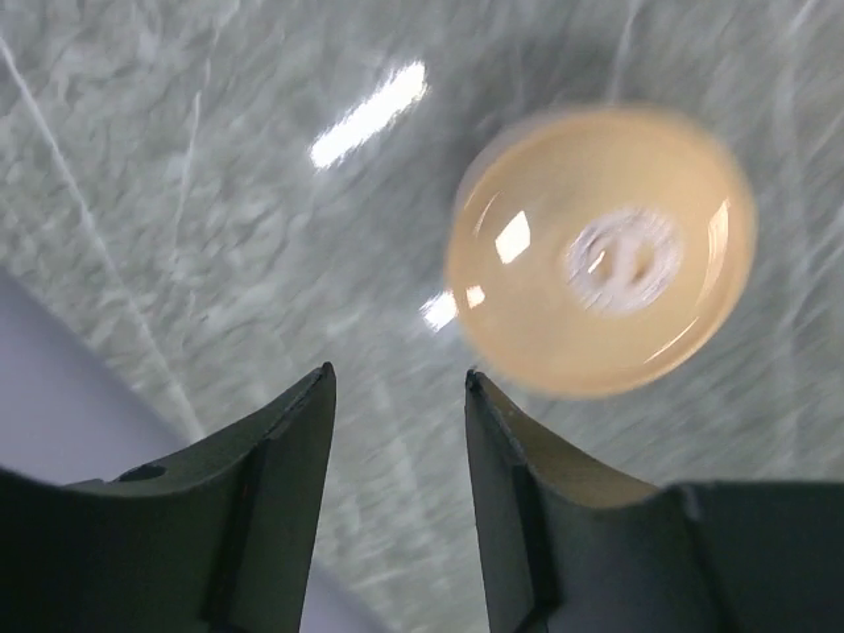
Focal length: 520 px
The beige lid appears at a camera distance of 19.5cm.
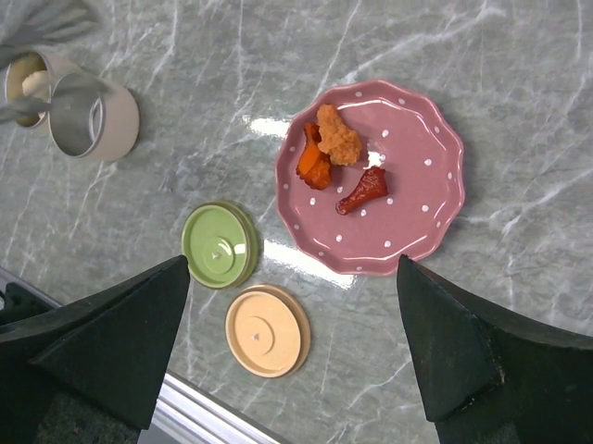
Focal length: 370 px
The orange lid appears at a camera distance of 43.4cm.
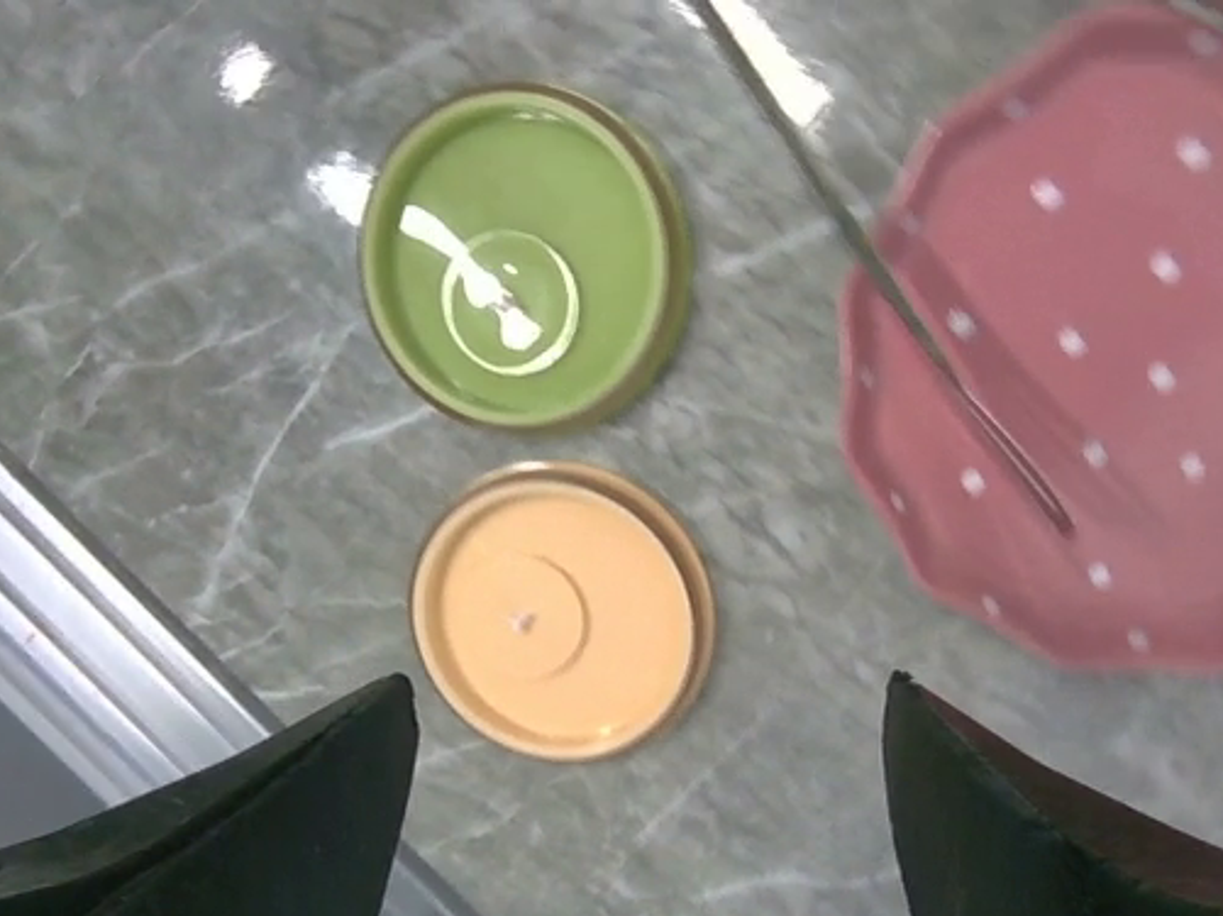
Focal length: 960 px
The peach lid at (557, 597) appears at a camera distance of 34.6cm.
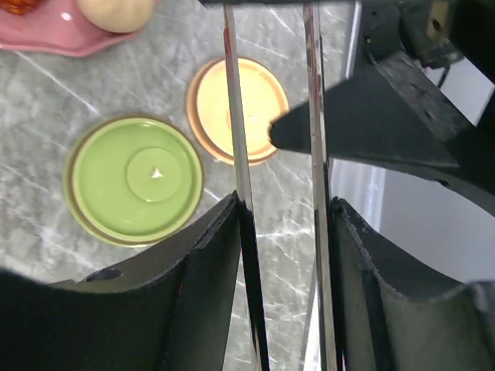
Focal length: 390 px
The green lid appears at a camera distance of 33.2cm.
